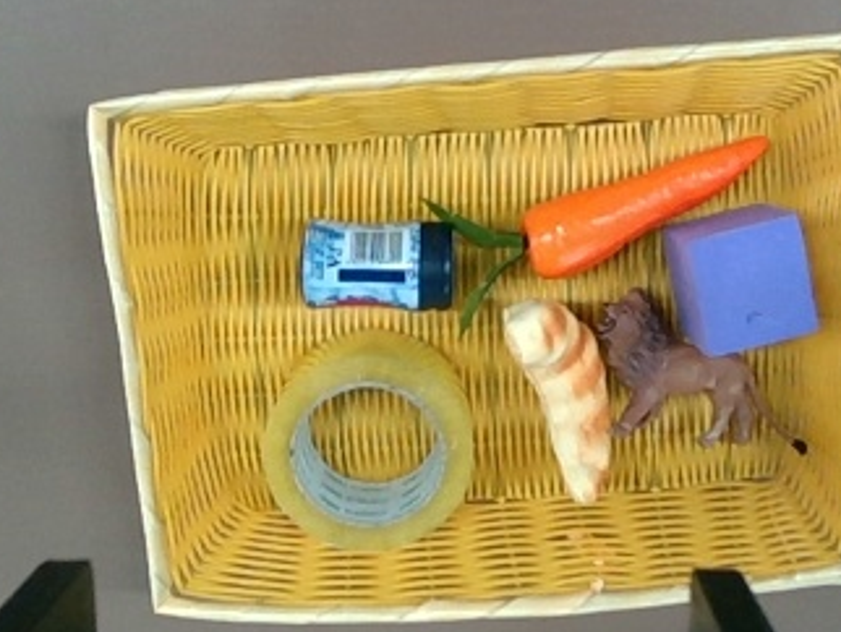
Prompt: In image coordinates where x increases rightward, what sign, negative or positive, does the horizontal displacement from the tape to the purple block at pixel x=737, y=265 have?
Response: positive

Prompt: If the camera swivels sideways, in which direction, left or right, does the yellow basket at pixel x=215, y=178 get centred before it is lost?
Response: left

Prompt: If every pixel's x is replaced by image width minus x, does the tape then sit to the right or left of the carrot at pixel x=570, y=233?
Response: right

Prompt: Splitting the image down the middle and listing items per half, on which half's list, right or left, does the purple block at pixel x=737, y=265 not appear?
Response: left

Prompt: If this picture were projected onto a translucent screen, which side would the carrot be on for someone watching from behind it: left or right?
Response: left

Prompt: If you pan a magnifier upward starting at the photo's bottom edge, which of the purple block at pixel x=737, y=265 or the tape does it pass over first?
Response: the tape

